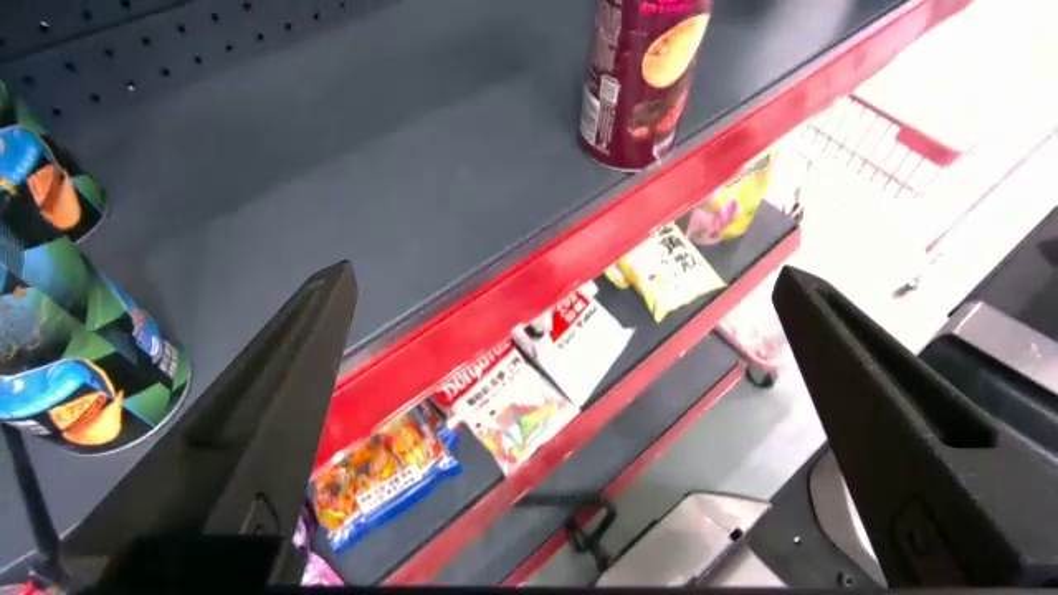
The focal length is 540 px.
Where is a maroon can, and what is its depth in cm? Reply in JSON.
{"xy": [648, 30], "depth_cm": 29.0}
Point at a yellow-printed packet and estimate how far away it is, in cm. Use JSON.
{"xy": [667, 270], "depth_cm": 81.3}
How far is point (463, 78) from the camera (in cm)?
42.1
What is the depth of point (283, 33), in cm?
44.5
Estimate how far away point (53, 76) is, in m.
0.369
